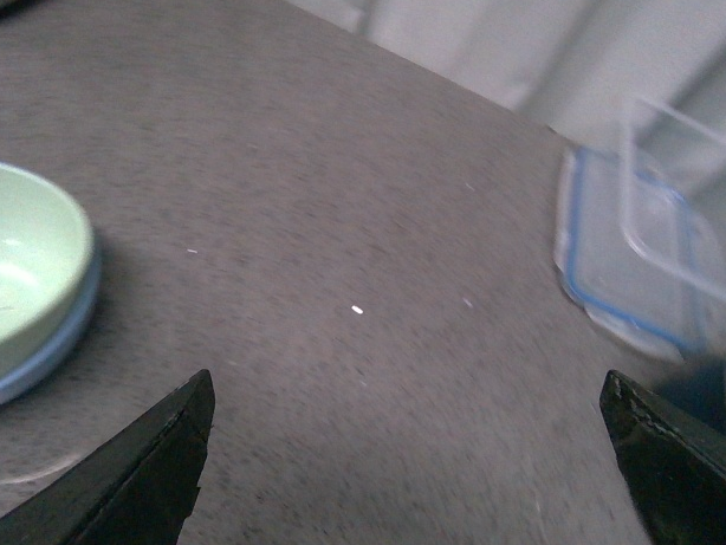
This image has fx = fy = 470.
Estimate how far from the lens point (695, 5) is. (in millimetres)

The camera is 398 millimetres from point (695, 5).

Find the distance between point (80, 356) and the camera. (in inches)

It's roughly 10.0 inches from the lens.

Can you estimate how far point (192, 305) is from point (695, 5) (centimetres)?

Close to 47.0 centimetres.

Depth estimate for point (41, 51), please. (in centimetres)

37.7 centimetres, roughly.

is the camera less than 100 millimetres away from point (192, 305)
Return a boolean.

false

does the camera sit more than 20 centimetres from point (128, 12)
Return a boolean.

true

